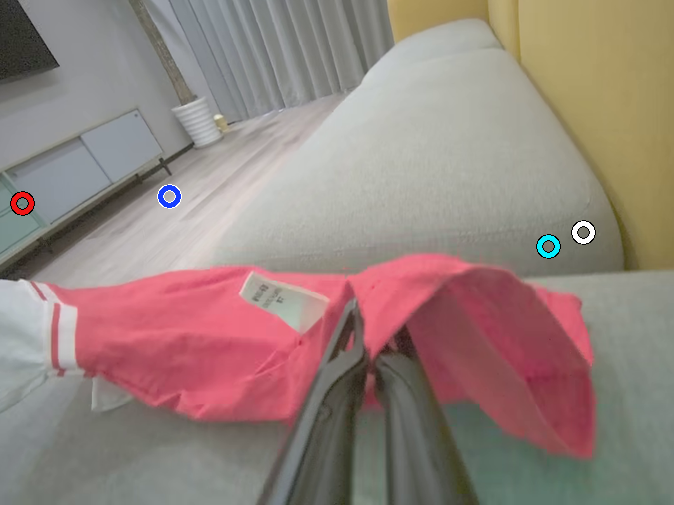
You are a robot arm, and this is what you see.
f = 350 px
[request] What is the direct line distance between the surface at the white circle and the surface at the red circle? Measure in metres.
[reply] 2.47 metres
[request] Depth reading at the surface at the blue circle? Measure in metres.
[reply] 2.32 metres
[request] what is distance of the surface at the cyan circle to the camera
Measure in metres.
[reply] 0.35 metres
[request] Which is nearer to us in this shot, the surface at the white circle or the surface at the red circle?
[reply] the surface at the white circle
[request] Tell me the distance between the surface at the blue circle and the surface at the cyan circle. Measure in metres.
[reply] 2.37 metres
